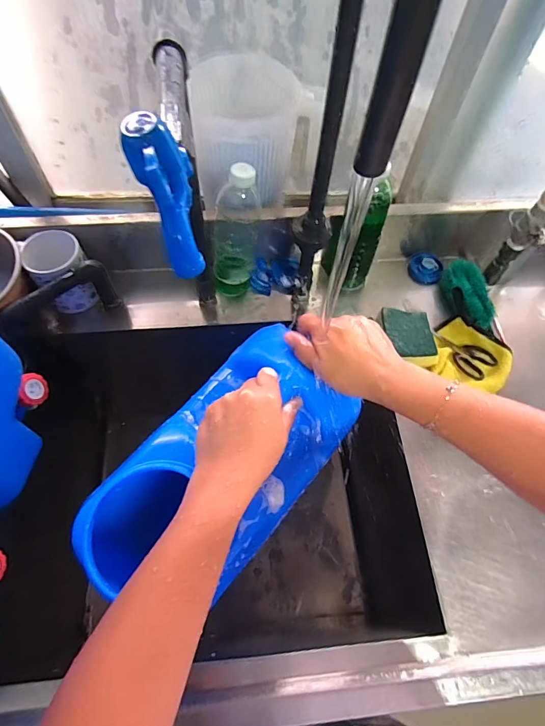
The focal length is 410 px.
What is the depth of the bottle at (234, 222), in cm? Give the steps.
Endpoints: (242, 162), (229, 298)
Actual size ≈ 19.6 cm
Apparent size = sqrt((242 - 229)^2 + (298 - 162)^2) = 137 px
Depth = focal length * actual size / apparent size = 410 * 19.6 / 137 = 58.7 cm
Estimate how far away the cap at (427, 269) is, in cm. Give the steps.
Endpoints: (407, 268), (443, 268)
Actual size ≈ 6.1 cm
Apparent size = 443 - 407 = 36 px
Depth = focal length * actual size / apparent size = 410 * 6.1 / 36 = 69.5 cm
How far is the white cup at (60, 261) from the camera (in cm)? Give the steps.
Endpoints: (39, 231), (80, 313)
Actual size ≈ 13.5 cm
Apparent size = sqrt((80 - 39)^2 + (313 - 231)^2) = 92 px
Depth = focal length * actual size / apparent size = 410 * 13.5 / 92 = 60.2 cm
